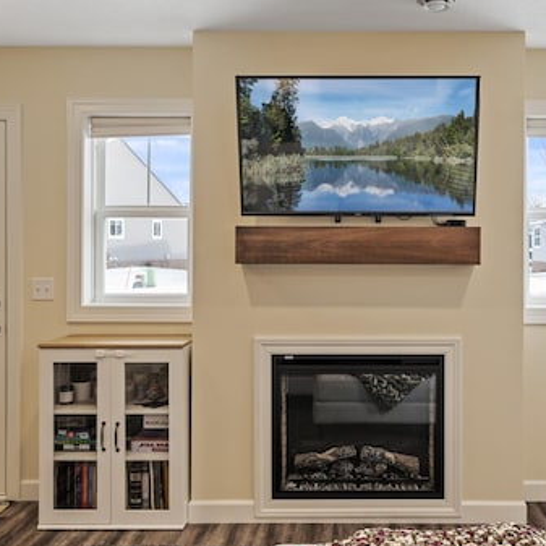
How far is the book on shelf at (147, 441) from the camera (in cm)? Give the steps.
Edges: (126, 442), (168, 441)
True span: about 21.3 cm
Span in the image = sqrt((168 - 126)^2 + (442 - 441)^2) = 42 px
Focal length: about 650 px
Depth = focal length * true span / span in the image = 650 * 21.3 / 42 = 329.6 cm
